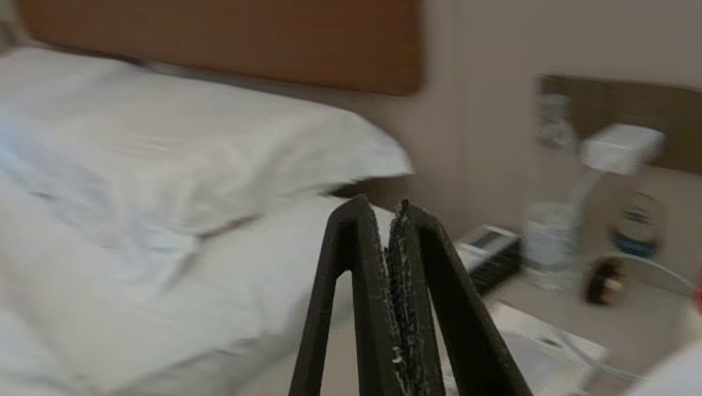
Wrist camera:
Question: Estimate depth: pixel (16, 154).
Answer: Around 119.5 cm

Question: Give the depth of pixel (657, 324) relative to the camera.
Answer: Around 71.2 cm

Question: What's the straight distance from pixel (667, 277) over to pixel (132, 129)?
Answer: Around 81.1 cm

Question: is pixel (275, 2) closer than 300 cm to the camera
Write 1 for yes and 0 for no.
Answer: 1

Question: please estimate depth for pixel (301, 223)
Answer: Around 87.8 cm

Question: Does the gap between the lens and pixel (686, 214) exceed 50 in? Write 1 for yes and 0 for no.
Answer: 0

